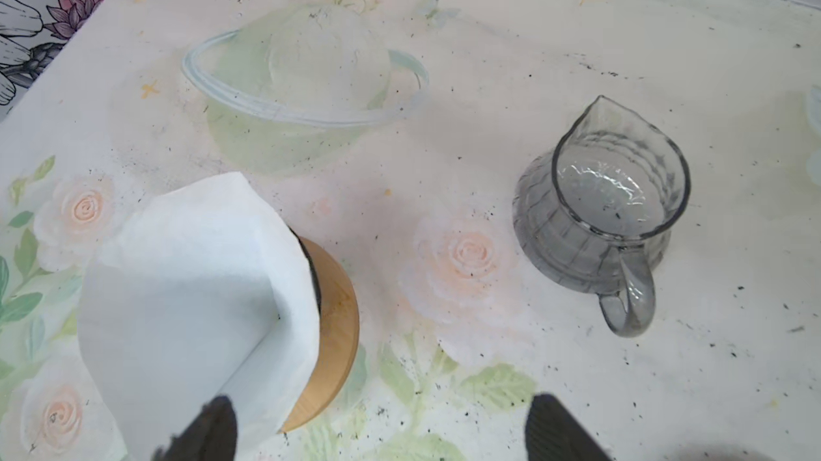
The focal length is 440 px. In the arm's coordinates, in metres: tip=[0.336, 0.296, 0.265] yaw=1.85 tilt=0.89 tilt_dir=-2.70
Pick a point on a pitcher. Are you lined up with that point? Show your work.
Pitcher: at (600, 200)
Going straight down, the gripper lands at: (444, 384)
Error right in the picture ≈ 0.131 m
Error up in the picture ≈ 0.125 m
Picture right, in the arm's axes = (cos(yaw), sin(yaw)) = (cos(1.85), sin(1.85)) = (-0.276, 0.961)
Picture up, in the arm's axes = (-sin(yaw), cos(yaw)) = (-0.961, -0.276)
Move = error right × picture right + error up × picture up = 0.131 × (-0.276, 0.961) + 0.125 × (-0.961, -0.276) = (-0.156, 0.091) m
Target = tip + move = (0.336, 0.296) + (-0.156, 0.091) = (0.180, 0.387) m
Distance to move = √((-0.156)² + 0.091²) = 0.181 m
Lined up (within 0.02 m)? 0.181 ≥ 0.02, so no
